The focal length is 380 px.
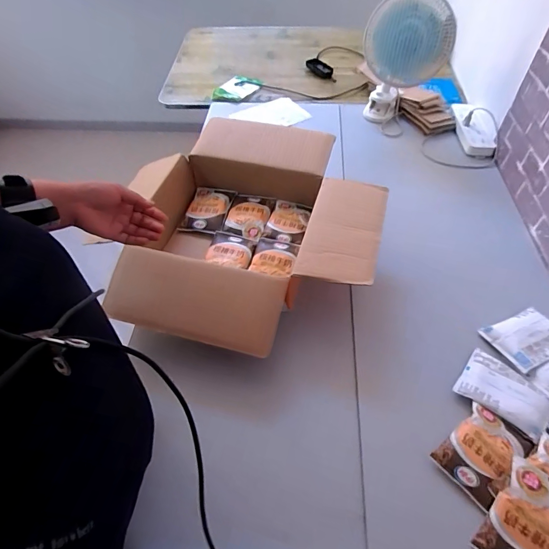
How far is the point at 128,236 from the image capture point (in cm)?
59.1

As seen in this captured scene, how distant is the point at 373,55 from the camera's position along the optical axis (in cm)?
103.4

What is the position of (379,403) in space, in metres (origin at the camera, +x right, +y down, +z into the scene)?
(0.164, 0.202, 0.592)

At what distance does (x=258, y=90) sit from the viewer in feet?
4.060

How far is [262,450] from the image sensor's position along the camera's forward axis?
0.552 m

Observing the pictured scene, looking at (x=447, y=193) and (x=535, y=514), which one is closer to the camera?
(x=535, y=514)

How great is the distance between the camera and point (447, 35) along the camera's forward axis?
3.195 ft

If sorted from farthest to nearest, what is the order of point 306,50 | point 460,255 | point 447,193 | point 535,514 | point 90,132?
1. point 90,132
2. point 306,50
3. point 447,193
4. point 460,255
5. point 535,514

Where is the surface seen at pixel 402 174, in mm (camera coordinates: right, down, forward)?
(350, -274, 1033)

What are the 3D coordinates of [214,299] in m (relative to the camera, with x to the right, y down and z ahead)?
(-0.099, 0.042, 0.621)

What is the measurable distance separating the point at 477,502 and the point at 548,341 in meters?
0.294

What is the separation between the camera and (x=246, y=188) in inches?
33.90

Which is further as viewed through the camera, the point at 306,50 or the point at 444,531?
the point at 306,50

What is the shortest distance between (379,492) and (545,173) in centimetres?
71.2

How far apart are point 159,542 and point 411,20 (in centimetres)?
118.3

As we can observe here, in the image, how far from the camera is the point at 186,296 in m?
0.633

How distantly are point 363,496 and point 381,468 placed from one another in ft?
0.153

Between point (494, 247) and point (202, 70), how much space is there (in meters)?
1.145

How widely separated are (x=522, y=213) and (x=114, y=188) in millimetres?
852

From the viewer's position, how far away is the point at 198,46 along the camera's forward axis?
149.4 cm

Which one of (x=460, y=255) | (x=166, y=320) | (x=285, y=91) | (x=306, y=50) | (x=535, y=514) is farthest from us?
(x=306, y=50)

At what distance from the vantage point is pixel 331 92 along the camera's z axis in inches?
49.79

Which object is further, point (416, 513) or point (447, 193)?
point (447, 193)
